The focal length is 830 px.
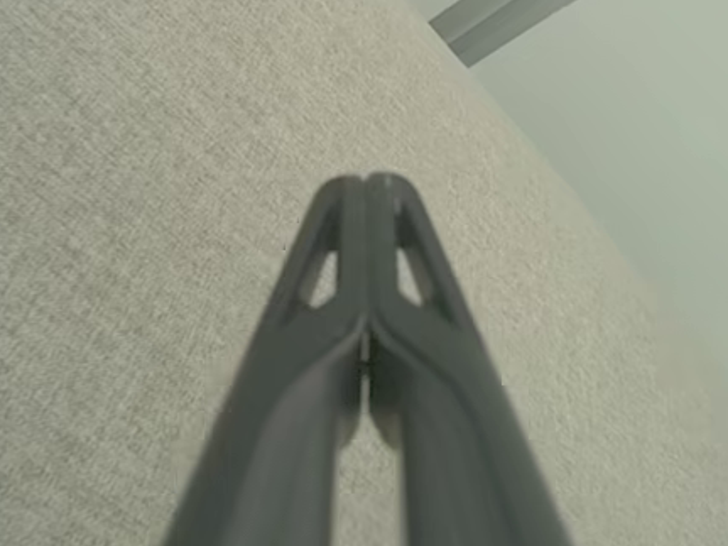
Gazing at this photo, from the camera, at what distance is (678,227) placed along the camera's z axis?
2.877 feet

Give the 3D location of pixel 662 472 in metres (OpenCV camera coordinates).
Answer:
(0.133, 0.088, 0.386)

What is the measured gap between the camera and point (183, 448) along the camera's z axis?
0.629 ft

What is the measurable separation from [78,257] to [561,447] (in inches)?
7.88

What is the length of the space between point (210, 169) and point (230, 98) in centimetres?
3.2

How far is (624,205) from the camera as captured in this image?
2.845 ft

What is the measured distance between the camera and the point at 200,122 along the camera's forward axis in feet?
0.776

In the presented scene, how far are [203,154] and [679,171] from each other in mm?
698

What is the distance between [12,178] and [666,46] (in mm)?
684

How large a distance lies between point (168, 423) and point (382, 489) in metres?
0.070

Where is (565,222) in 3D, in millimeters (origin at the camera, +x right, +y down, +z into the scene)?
(105, -26, 435)

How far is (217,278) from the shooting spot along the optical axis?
21.8cm

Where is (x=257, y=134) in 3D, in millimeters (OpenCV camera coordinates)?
(-33, -43, 255)

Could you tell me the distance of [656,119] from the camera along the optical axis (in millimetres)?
791

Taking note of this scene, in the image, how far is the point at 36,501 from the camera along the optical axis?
0.535 ft

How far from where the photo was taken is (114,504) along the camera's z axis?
17.5 centimetres

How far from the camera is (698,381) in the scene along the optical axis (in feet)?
1.611
